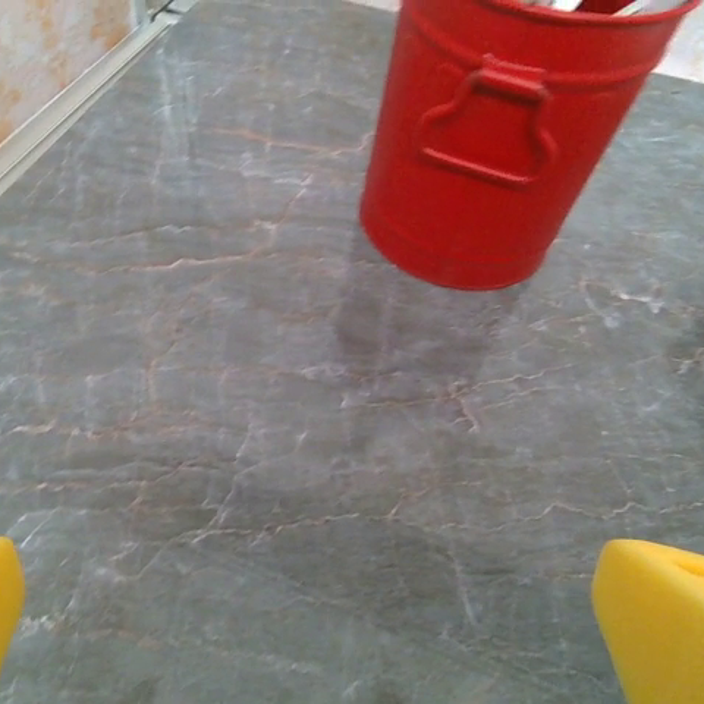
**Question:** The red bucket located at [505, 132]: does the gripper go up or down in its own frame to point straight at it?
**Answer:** Up

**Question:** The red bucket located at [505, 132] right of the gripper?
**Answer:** Yes

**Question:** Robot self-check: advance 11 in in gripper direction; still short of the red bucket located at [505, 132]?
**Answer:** No

